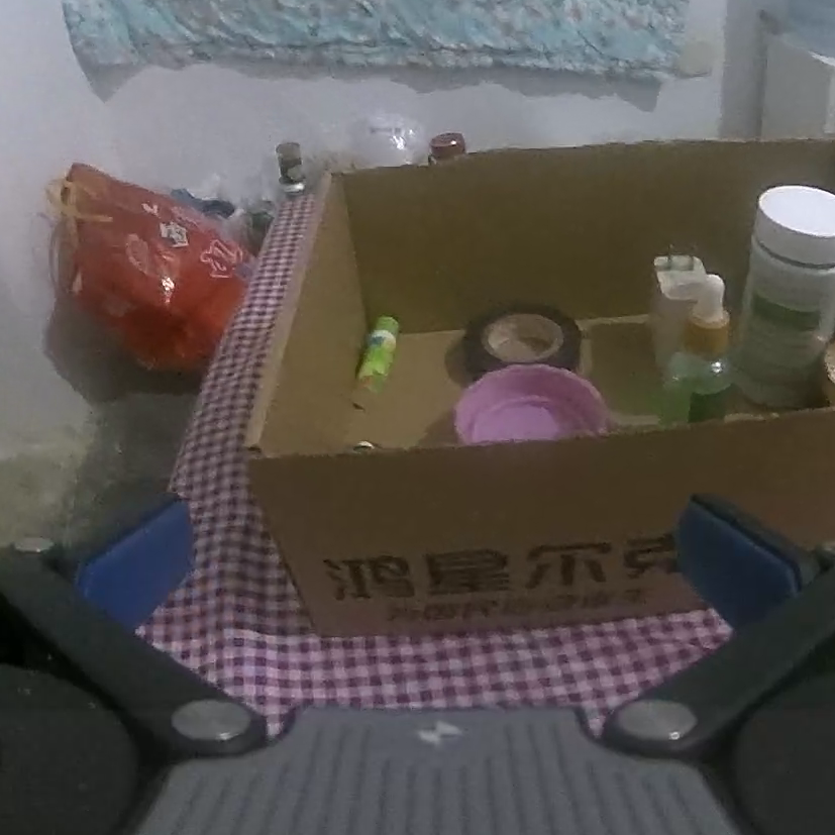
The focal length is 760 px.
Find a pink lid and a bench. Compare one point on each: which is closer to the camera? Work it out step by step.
Pink lid: at (528, 416), depth ≈ 40.7 cm
Bench: at (488, 656), depth ≈ 28.5 cm
Depths: 28.5 < 40.7
Closer to the camera: bench
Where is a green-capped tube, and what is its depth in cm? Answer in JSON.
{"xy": [377, 353], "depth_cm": 44.4}
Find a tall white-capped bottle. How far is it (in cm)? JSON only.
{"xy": [796, 293], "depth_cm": 35.3}
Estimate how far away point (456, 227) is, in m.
0.427
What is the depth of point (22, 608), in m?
0.075
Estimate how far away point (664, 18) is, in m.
1.398
